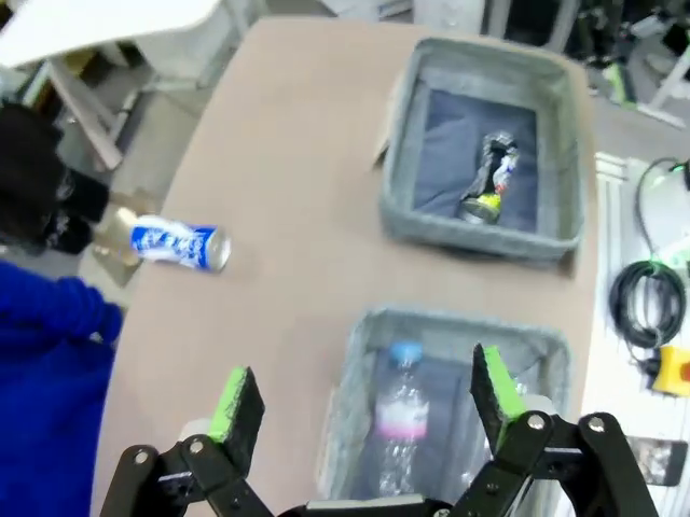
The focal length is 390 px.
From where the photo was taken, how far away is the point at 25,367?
0.368m

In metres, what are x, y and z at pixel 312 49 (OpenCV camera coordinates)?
(-0.055, -0.359, 0.582)

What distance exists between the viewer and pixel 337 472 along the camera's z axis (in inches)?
11.82

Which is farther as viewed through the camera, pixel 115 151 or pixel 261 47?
pixel 115 151

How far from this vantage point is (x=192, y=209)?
0.514m

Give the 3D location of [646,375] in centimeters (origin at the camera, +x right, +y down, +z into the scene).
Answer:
(50.3, 18.6, 49.6)

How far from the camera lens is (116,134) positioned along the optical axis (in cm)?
169.9

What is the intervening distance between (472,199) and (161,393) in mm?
447

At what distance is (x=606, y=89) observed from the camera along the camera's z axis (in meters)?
1.382

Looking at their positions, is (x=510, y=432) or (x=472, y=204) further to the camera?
(x=472, y=204)

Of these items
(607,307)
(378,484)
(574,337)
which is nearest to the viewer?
(378,484)

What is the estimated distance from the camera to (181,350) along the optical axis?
1.497ft

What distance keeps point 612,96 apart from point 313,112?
1.640 metres

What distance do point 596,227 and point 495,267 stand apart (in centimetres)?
16.5

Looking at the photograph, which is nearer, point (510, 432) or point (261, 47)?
point (510, 432)

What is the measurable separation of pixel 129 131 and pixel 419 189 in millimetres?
1865

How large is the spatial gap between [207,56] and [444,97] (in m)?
1.688

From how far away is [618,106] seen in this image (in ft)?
4.583

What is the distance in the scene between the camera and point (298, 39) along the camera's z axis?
1.948ft

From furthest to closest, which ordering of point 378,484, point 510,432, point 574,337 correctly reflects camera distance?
1. point 574,337
2. point 378,484
3. point 510,432

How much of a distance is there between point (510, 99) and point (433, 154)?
15.7 cm

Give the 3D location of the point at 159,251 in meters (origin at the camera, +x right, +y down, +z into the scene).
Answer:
(-0.237, -0.016, 0.459)

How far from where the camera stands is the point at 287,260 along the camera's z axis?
47.6 cm
